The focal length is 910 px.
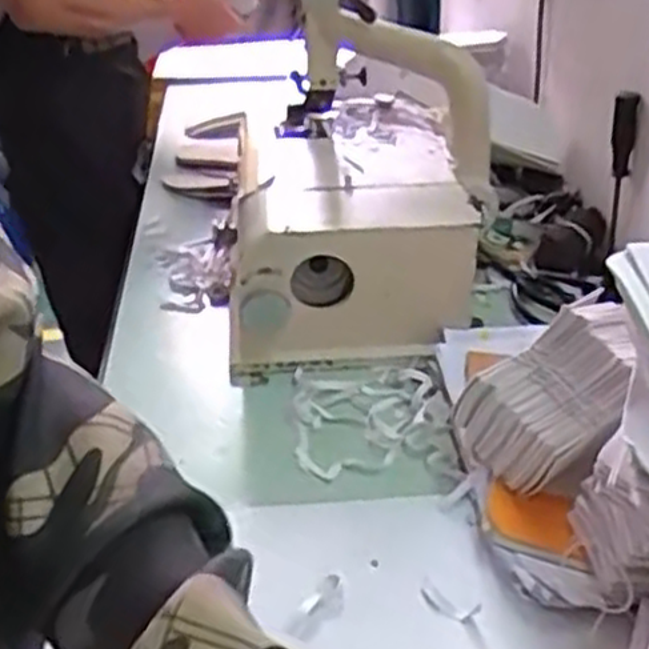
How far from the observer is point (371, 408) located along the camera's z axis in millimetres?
815

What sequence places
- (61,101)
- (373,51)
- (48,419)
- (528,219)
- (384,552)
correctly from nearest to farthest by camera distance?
(48,419) → (384,552) → (373,51) → (528,219) → (61,101)

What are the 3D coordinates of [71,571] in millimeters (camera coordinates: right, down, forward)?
(-90, 88, 327)

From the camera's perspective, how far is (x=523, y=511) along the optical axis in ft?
2.259

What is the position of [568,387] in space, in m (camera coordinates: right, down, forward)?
(0.180, 0.046, 0.672)

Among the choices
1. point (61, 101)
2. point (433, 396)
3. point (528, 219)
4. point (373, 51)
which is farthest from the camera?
point (61, 101)

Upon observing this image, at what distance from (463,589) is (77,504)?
1.220ft

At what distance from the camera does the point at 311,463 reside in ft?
2.515

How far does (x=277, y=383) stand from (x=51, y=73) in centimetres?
60.8

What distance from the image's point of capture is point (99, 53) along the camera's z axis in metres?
1.253

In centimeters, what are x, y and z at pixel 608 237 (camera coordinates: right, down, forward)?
(32.0, -9.8, 102.3)

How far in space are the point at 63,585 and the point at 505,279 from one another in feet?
2.409

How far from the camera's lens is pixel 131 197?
125.0 centimetres

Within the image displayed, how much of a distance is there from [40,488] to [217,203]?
857 mm

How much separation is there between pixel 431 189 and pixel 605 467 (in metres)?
0.381

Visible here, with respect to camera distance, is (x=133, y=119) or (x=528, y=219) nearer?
(x=528, y=219)

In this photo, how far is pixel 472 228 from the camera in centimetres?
81.7

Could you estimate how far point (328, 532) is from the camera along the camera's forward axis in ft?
2.286

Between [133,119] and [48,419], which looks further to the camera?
[133,119]

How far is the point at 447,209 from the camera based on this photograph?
830 mm

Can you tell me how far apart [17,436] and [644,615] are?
45.4 cm

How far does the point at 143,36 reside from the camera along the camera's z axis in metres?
1.334

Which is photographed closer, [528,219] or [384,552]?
[384,552]
